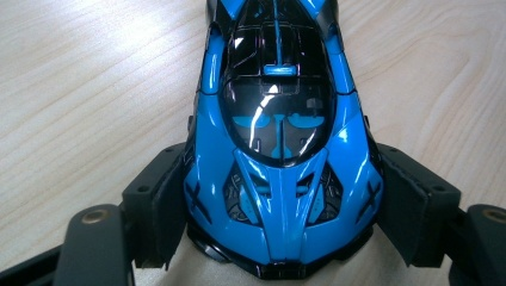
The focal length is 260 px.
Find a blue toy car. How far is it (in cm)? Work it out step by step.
Position in the image: (283, 181)
Edge pixels: (189, 139), (371, 139)
Apparent span = 371 - 189 = 182 px
Physical span ≈ 5.9 cm
Distance = focal length · physical span / apparent span = 260 · 5.9 / 182 = 8.4 cm
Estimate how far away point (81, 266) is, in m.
0.047
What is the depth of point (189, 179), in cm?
7.9
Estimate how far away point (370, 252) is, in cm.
9.5
